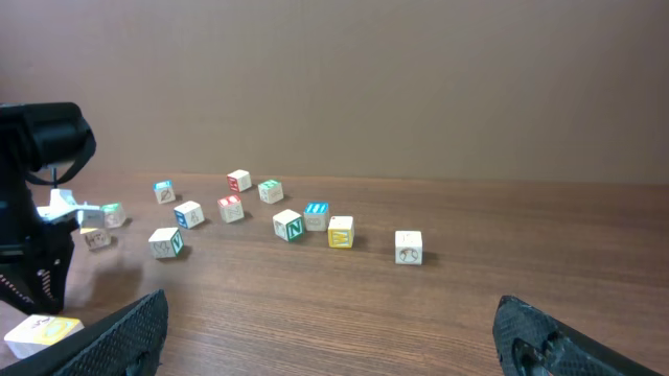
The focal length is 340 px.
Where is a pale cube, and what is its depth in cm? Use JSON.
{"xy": [408, 238], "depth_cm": 39.8}
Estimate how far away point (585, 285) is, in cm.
34.7
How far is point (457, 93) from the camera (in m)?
0.549
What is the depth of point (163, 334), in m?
0.094
